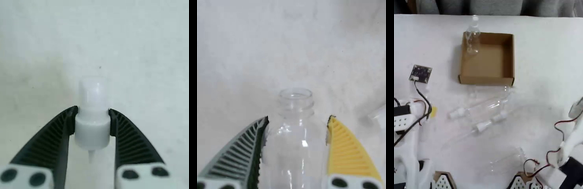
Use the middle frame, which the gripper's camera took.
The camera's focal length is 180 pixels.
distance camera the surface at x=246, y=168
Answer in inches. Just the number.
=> 3.3
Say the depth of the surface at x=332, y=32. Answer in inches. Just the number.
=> 6.0
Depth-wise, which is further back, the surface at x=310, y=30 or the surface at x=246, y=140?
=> surface at x=310, y=30
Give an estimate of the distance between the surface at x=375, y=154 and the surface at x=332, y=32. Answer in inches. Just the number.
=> 4.3
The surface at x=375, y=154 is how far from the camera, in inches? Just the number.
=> 5.9
